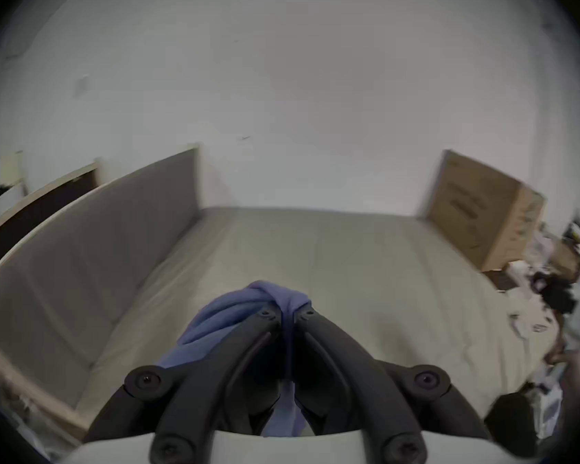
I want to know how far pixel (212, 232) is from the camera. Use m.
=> 0.886 m.
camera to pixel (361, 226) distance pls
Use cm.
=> 101.0 cm.
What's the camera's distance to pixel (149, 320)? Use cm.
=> 44.8 cm.
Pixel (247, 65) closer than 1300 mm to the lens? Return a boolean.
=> True
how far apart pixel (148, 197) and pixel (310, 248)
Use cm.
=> 66.6 cm.
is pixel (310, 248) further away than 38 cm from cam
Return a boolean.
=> True
